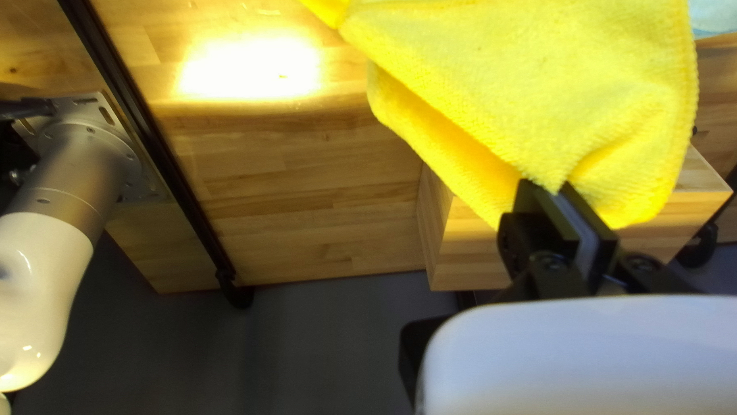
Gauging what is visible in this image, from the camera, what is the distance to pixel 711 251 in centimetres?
78.7

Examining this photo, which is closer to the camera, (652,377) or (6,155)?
(652,377)

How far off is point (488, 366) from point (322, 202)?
64.0 cm

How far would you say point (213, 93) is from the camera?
0.545 metres

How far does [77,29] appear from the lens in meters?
0.460

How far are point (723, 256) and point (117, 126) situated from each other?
41.88 inches

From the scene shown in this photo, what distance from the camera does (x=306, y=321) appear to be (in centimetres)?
82.2

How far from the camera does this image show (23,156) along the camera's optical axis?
565 mm

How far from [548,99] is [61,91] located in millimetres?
601

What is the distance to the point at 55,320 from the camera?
0.423 m

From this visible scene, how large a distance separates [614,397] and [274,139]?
1.899ft

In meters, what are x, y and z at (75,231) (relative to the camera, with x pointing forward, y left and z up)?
(0.480, 0.332, -0.027)

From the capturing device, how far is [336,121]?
58.7 cm

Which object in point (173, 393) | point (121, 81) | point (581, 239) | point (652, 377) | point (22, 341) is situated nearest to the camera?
point (652, 377)

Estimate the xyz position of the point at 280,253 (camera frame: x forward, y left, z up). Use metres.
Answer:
(0.788, 0.163, -0.085)

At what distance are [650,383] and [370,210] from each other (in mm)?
656

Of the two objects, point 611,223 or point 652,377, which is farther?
point 611,223

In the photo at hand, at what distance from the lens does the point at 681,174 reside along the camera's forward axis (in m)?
0.491

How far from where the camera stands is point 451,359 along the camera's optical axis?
0.069m

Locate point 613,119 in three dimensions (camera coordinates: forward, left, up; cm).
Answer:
(13.1, -7.4, 2.7)

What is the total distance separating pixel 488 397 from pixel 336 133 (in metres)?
0.556

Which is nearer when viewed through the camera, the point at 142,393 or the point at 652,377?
the point at 652,377

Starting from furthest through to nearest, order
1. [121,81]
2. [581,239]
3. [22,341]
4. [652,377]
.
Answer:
[121,81] → [22,341] → [581,239] → [652,377]
